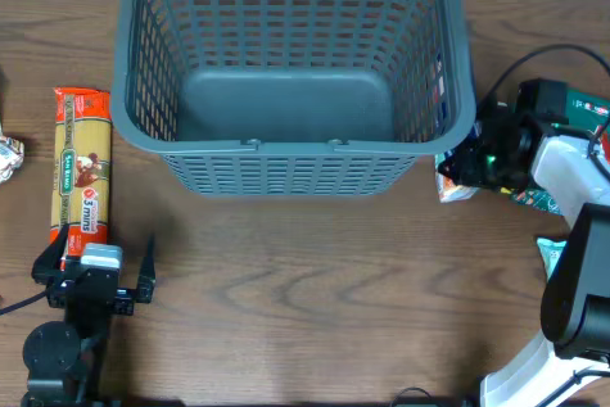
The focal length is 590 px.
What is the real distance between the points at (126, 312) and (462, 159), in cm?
50.8
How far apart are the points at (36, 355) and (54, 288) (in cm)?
10.9
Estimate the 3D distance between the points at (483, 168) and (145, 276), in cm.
48.8
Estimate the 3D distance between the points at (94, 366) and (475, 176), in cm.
57.0
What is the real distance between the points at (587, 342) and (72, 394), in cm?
49.0
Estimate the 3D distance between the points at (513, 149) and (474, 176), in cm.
13.2
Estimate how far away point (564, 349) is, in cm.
50.8
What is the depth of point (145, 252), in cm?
74.2
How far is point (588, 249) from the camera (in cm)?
48.2
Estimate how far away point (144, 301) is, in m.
0.756
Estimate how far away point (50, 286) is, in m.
0.675
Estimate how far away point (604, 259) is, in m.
0.482
